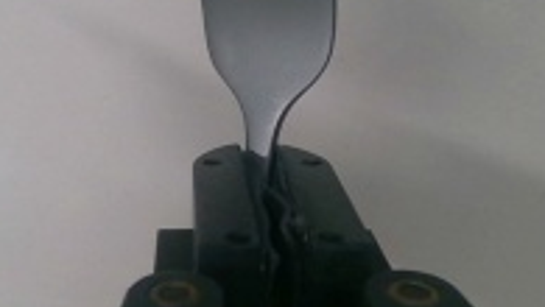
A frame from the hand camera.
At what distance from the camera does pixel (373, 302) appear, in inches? 2.7 inches
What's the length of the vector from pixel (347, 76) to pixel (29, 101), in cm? 8.5 centimeters
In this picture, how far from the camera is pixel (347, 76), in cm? 14.6 centimeters
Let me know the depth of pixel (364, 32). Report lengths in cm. 14.6 centimeters
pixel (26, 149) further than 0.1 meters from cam yes
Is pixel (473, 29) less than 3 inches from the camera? no
